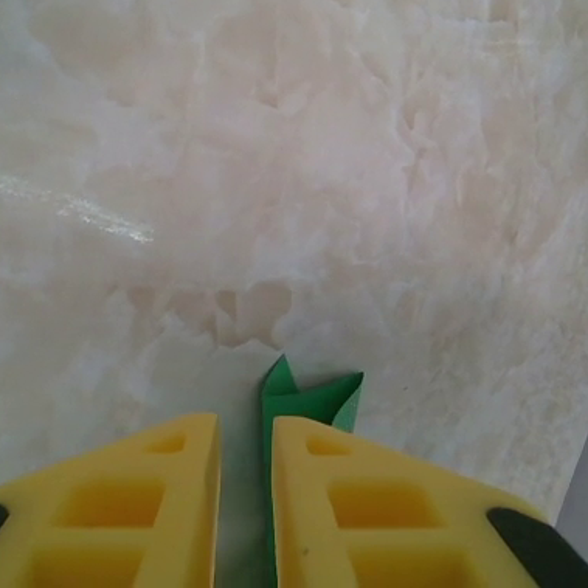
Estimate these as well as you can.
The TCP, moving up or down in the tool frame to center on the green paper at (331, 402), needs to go 11.9 cm down.
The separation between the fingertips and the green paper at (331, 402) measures 18.7 cm.
